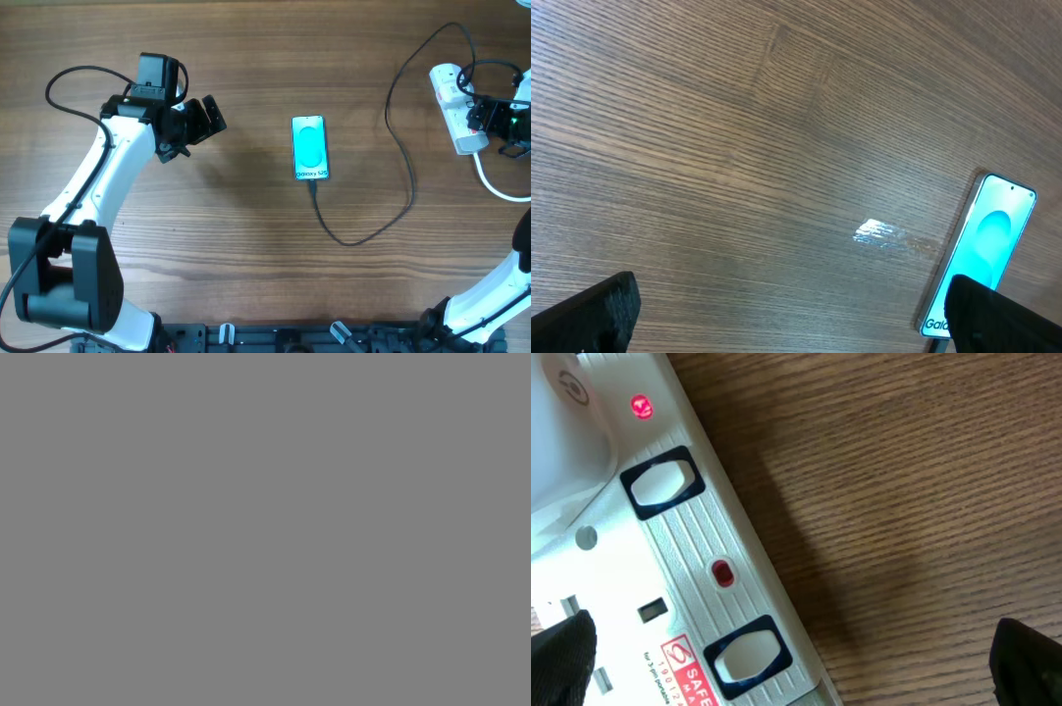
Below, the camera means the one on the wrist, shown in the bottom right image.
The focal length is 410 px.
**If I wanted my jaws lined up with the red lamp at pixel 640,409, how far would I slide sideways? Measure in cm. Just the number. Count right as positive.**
-4.4

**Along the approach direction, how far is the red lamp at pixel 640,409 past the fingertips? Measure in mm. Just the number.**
45

